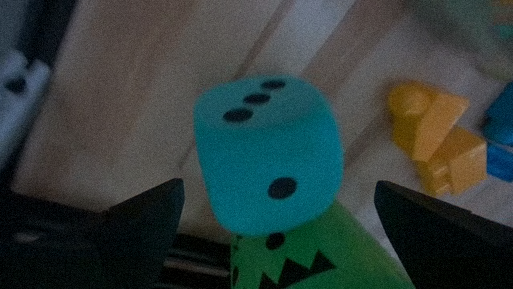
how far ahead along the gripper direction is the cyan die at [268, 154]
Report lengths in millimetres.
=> about 24 mm
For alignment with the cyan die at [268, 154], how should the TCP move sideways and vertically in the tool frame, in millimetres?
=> 5 mm left and 6 mm up
